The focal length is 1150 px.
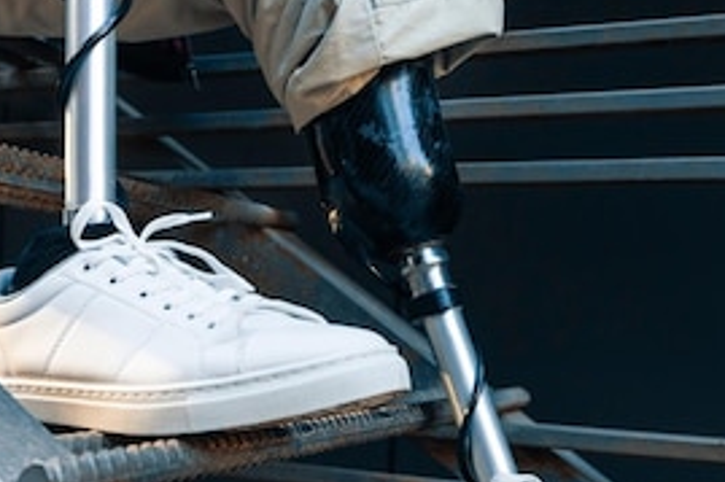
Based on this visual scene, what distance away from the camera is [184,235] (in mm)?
1775

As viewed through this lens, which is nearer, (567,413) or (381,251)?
(381,251)

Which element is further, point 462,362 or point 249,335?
point 462,362

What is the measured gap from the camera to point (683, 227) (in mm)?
2182

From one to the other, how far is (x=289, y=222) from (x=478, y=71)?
743mm

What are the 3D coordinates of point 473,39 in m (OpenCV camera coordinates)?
(0.11, -0.21, 1.23)

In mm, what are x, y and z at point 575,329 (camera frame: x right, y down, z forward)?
(412, 175, 2256)

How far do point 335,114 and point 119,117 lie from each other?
85 cm

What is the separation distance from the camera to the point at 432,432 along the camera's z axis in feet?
4.90

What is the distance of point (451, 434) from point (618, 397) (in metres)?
0.78

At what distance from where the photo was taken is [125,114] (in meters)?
1.97

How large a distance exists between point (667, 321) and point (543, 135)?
428 millimetres

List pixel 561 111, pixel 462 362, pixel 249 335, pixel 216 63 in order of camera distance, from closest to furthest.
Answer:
pixel 249 335
pixel 462 362
pixel 561 111
pixel 216 63

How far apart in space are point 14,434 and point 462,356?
0.60 m

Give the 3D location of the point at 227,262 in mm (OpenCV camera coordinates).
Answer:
(-209, 34, 1764)

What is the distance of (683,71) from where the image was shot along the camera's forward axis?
216cm

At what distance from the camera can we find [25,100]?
286 centimetres

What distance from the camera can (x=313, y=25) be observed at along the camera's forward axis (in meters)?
1.19

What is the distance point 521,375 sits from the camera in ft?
7.54

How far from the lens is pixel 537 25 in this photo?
2332mm

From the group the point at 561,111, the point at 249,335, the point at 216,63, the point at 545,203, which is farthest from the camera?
the point at 545,203

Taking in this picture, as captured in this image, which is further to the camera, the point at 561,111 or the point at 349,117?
the point at 561,111

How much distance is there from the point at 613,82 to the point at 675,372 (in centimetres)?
56
